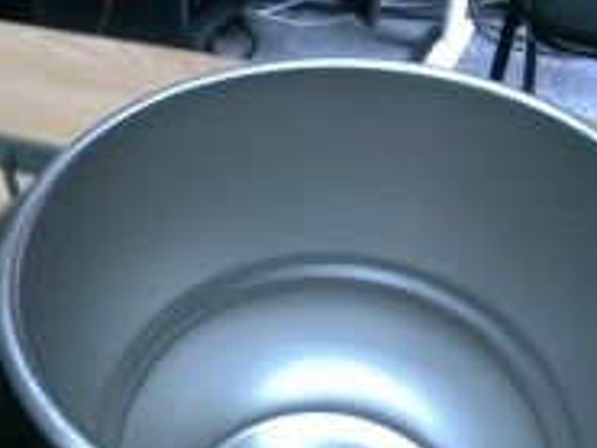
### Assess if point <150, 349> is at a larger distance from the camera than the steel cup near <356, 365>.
no

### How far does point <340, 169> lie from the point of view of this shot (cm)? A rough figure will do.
11cm.

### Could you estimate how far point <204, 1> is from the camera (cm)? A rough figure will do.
It's about 184cm away.

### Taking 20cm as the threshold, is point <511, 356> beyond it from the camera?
no

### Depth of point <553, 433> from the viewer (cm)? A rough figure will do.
10cm or so.

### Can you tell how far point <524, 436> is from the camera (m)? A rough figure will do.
About 0.10m.

